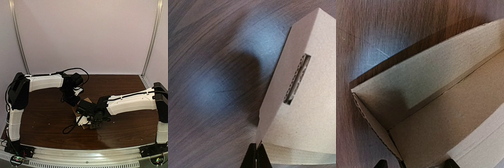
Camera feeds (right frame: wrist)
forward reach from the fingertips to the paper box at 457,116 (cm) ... 1.7
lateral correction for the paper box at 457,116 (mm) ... right: 29
